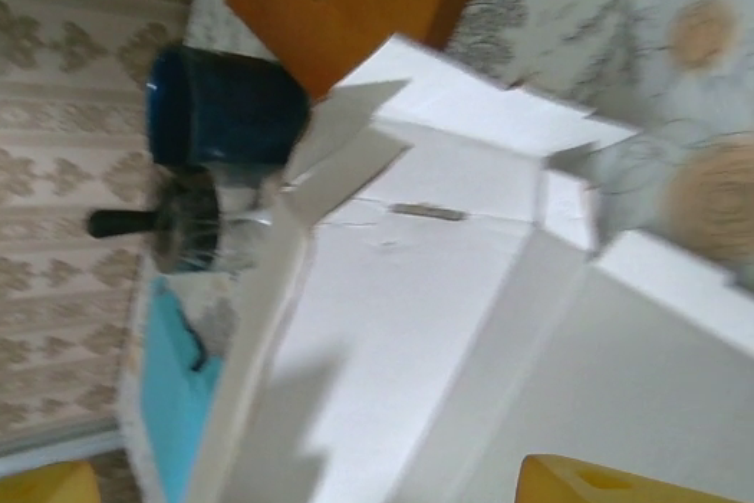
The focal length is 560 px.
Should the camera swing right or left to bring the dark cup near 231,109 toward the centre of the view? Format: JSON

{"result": "left"}

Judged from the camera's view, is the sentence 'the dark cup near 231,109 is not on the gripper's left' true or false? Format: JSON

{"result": "false"}

